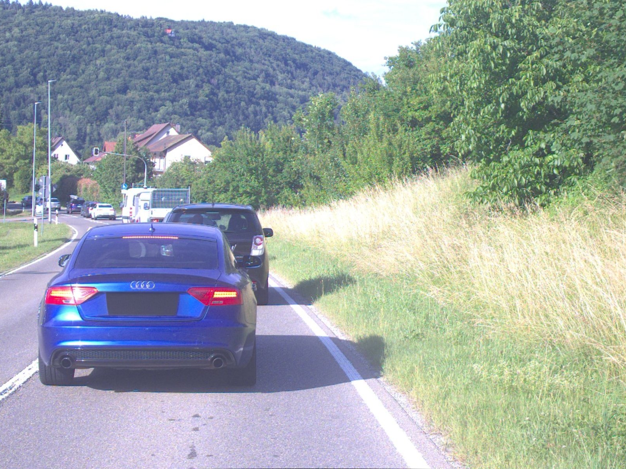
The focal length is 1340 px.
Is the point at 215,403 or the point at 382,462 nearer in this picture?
the point at 382,462

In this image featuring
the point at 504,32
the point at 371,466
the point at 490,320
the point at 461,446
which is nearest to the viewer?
the point at 371,466

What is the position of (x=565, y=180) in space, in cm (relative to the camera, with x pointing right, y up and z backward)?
(559, 120, -2974)

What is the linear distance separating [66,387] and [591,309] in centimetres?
511

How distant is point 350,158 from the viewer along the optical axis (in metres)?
57.2

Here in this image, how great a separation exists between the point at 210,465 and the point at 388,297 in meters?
12.5

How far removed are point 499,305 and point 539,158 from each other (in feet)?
39.6

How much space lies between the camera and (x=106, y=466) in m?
7.94

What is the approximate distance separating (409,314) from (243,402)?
670cm

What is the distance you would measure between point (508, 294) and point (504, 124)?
1291 cm

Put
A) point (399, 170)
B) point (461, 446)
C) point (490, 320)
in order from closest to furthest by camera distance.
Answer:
point (461, 446)
point (490, 320)
point (399, 170)

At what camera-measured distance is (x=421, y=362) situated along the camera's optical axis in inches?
477

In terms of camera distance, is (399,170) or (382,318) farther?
(399,170)

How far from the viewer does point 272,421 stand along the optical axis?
31.8 feet

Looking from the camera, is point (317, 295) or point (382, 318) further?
point (317, 295)

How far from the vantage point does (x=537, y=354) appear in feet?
42.1

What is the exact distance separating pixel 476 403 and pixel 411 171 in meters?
40.6

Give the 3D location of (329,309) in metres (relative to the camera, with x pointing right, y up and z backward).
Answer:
(0.25, -1.15, -20.53)

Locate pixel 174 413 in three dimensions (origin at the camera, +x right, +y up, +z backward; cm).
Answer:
(-103, -133, -1001)

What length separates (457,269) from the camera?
22202 millimetres

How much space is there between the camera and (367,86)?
57.7 m

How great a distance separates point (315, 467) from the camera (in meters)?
8.02

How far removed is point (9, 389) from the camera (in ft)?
36.2
